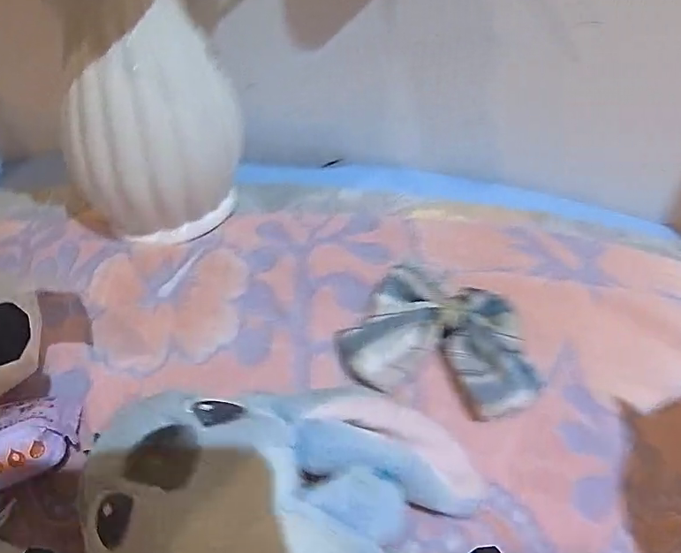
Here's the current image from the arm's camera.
Operator: Need the farther of pixel (216,243) and pixel (630,520) from the camera.
A. pixel (630,520) B. pixel (216,243)
Robot: B
Operator: How far into the scene is pixel (24,282), counting from the camera?
A. 50.5 centimeters B. 25.8 centimeters
Robot: B
Operator: Let me know how far beyond pixel (441,370) pixel (419,87) sits along the viewing direction.
A. 8.7 centimeters B. 2.6 centimeters C. 4.8 centimeters D. 1.5 centimeters
Robot: A
Operator: Pixel (627,268) vs pixel (104,94), which is nearer the lens?
A. pixel (104,94) B. pixel (627,268)
Robot: A
